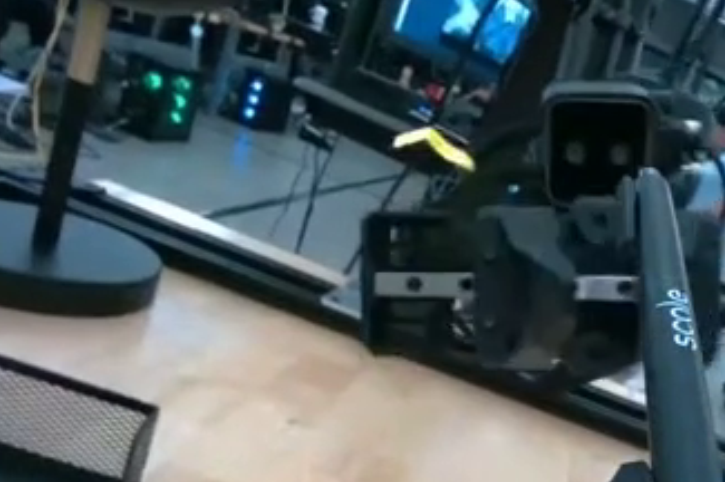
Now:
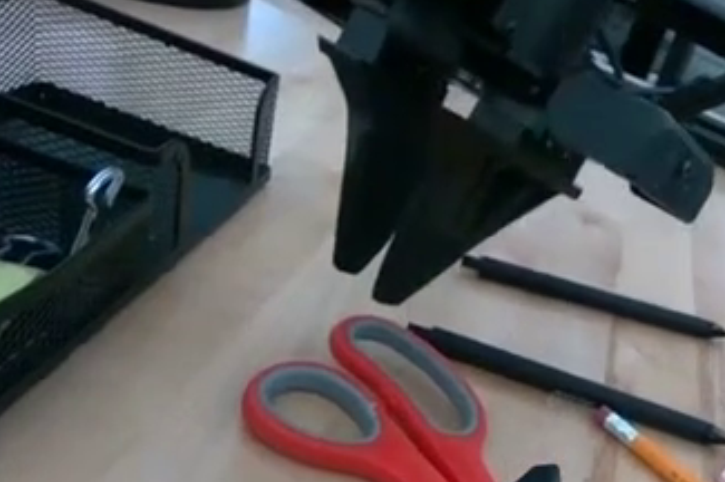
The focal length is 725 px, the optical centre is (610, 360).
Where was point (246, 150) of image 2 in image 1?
[119, 473]
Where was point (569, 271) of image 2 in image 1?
out of view
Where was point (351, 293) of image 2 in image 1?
out of view
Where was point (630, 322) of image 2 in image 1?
out of view
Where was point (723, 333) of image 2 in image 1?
out of view
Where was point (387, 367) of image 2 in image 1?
out of view
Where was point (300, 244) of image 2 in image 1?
out of view
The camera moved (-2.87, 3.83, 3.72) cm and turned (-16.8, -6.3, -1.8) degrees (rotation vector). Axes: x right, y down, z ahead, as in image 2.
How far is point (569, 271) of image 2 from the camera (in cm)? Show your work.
Match in image 1: out of view, so can't triangulate
Depth by eye ≈ 38.5 cm
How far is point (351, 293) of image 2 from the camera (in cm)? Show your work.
Match in image 1: out of view, so can't triangulate
Depth by eye ≈ 29.7 cm
